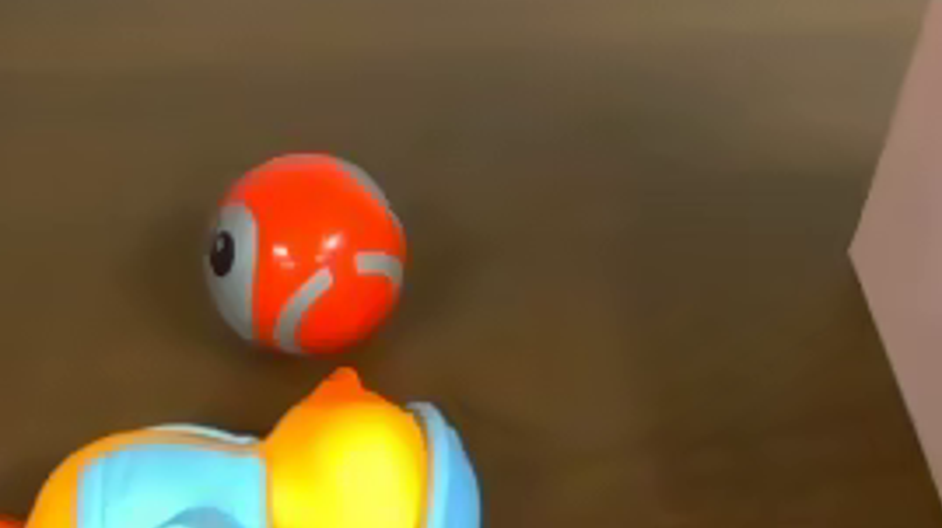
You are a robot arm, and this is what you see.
Hit the red ball located at (309, 236) from its left side, as seen in the image: would it move toward the picture's middle?
a) no
b) yes
b) yes
Of left or right, which half of the picture contains the red ball located at (309, 236)?
a) right
b) left
b) left
Which is nearer to bumping into the top border of the picture: the orange-and-blue duck toy located at (183, 508) or the red ball located at (309, 236)?
a) the red ball
b) the orange-and-blue duck toy
a) the red ball
